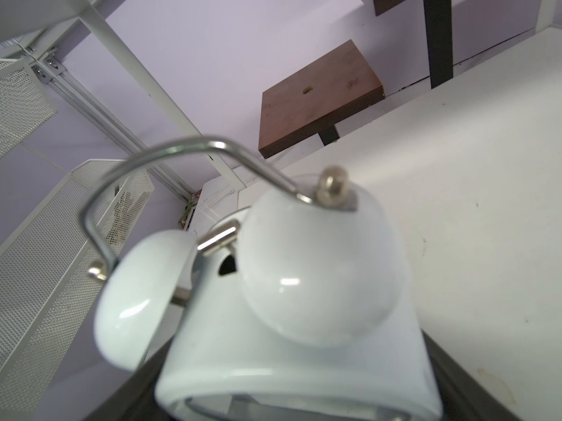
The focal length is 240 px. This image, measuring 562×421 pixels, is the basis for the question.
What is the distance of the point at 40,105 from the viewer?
0.339 metres

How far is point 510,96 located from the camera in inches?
5.86

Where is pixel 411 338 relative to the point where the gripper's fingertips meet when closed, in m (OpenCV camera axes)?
(0.027, -0.018, -0.036)

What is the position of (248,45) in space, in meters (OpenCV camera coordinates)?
(-0.059, -0.285, 0.437)

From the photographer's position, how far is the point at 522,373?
8.4 cm

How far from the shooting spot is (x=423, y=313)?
11.0 centimetres

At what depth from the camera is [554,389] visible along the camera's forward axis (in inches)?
3.07

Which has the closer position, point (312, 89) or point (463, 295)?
point (463, 295)

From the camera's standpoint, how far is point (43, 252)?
0.390 m

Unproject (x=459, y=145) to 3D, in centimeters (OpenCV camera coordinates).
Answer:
(11.9, -4.0, 14.8)

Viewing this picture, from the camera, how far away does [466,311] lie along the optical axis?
0.334 feet

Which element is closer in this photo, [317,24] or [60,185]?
[317,24]

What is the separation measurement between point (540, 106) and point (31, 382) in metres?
0.487

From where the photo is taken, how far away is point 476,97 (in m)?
0.163

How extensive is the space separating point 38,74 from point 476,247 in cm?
70.5

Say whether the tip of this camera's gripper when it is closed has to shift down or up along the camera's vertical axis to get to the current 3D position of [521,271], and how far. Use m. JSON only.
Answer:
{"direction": "up", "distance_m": 0.023}

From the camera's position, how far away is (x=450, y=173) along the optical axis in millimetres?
141

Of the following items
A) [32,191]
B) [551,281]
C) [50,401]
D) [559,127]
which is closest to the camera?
[551,281]

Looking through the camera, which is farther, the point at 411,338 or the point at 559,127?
the point at 559,127

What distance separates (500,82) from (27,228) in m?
0.597

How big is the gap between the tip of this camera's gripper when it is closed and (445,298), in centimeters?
7.4

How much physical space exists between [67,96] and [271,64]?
1.387ft

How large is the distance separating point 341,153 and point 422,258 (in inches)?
4.36

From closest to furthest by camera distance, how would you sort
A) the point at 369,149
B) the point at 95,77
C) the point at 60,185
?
the point at 369,149 < the point at 60,185 < the point at 95,77

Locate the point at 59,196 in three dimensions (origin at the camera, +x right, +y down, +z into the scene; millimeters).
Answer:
(-378, -22, 429)

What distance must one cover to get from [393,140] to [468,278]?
4.36 inches

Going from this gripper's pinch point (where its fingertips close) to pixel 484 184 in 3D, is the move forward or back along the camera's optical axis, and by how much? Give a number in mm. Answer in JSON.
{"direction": "forward", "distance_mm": 31}
